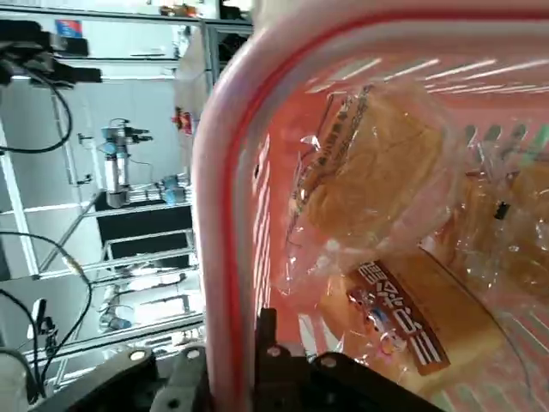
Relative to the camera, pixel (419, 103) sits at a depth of 20.4 cm.
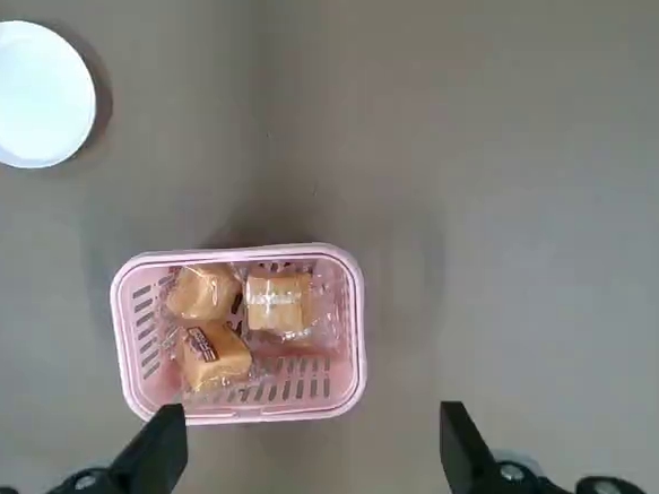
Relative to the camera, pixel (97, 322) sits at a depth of 64.2 cm.
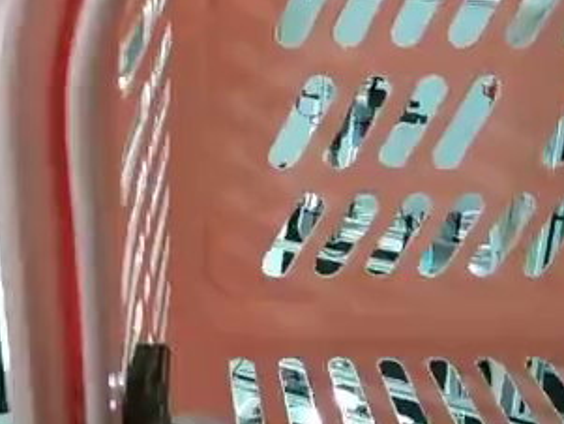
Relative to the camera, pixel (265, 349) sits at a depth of 26.0 cm.
